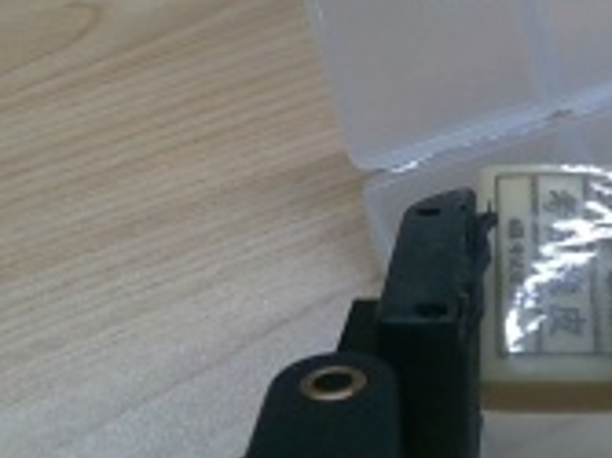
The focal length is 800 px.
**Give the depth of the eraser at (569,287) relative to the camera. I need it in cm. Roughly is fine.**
10

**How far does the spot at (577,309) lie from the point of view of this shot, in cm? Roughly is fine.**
9

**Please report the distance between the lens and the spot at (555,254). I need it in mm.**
101

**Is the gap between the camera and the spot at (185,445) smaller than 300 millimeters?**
yes

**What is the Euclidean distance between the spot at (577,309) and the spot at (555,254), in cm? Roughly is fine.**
1

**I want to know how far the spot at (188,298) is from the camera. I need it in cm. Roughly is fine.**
16

